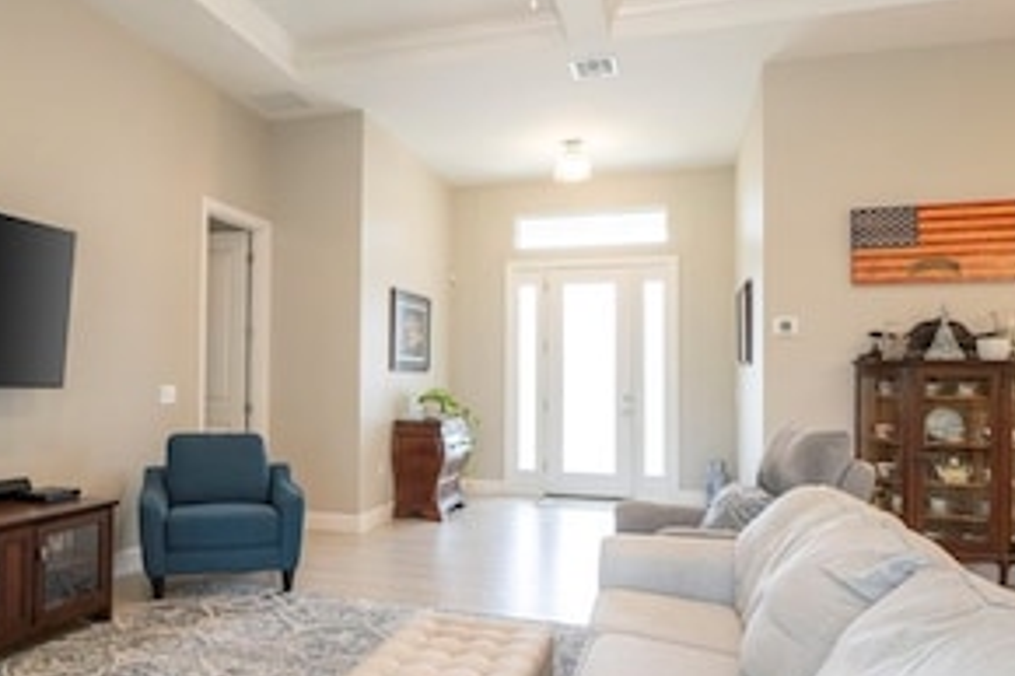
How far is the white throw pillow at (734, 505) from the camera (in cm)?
329.3
